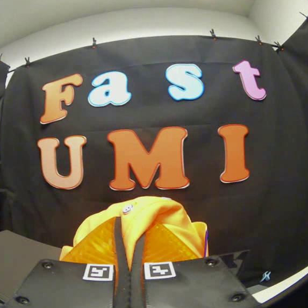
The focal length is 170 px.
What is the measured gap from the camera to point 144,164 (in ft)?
2.585

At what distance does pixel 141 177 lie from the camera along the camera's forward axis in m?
0.784

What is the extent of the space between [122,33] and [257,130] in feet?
3.863

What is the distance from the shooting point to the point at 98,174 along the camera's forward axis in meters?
0.795

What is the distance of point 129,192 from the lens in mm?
786

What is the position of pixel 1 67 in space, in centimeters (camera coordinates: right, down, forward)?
(-98.7, -64.9, 64.3)

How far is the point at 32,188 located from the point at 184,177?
0.843 meters

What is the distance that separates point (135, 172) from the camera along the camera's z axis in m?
0.787

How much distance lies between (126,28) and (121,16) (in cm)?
24.1

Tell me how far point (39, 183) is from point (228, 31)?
6.308ft

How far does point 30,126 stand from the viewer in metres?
0.821

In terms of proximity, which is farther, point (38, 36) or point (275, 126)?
point (38, 36)

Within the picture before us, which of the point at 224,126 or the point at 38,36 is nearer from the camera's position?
the point at 224,126

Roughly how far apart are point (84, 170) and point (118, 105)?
413 millimetres

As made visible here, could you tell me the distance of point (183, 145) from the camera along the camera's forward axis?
2.607ft

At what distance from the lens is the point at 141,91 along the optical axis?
2.777 feet

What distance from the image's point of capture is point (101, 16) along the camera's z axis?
3.272 feet

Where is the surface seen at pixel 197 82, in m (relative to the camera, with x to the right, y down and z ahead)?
(0.250, -0.438, 0.844)

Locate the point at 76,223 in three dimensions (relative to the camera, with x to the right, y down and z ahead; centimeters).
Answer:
(-40.3, 44.7, 79.8)

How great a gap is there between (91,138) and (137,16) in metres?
1.261

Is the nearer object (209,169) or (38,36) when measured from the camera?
(209,169)
